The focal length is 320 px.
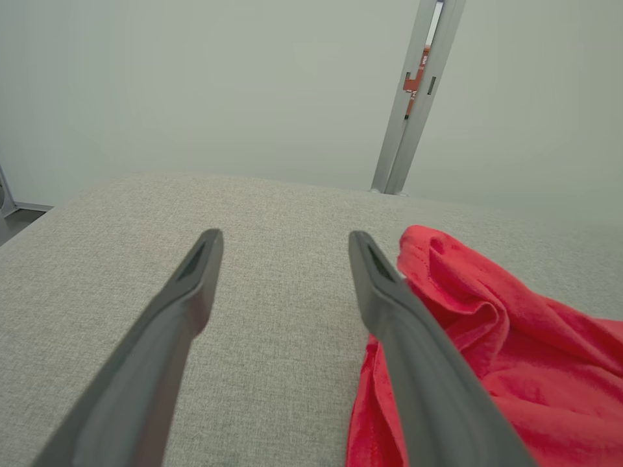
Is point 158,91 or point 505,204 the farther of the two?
point 505,204

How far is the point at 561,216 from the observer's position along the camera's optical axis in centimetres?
83.4

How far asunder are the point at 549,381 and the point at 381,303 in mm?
212

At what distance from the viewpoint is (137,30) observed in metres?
0.578

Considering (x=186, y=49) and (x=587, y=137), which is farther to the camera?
(x=587, y=137)

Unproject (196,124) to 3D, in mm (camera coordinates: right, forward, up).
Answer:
(-262, 689, 249)

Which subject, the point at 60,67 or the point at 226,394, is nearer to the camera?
the point at 226,394

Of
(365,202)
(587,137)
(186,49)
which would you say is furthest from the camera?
(587,137)

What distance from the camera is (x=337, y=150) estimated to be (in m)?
0.732

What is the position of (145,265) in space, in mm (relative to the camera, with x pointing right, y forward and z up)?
(-146, 265, -29)

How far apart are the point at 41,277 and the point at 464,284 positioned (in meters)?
0.318

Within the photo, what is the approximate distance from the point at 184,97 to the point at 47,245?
0.493m

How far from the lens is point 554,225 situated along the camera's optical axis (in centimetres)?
46.0

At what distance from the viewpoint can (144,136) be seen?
70.0cm

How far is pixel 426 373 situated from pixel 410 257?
13.3 centimetres

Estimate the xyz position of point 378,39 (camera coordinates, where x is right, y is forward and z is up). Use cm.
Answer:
(12.8, 61.0, 37.6)

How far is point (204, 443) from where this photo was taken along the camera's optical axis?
0.167 meters

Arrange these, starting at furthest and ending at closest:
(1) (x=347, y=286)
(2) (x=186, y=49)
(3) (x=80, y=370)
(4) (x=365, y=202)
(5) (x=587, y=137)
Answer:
(5) (x=587, y=137) → (2) (x=186, y=49) → (4) (x=365, y=202) → (1) (x=347, y=286) → (3) (x=80, y=370)

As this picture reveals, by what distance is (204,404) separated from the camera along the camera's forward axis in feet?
0.598

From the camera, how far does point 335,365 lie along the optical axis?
216 millimetres

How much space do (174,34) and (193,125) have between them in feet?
0.606

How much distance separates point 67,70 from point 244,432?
81.0 centimetres

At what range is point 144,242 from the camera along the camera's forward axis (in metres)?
0.290
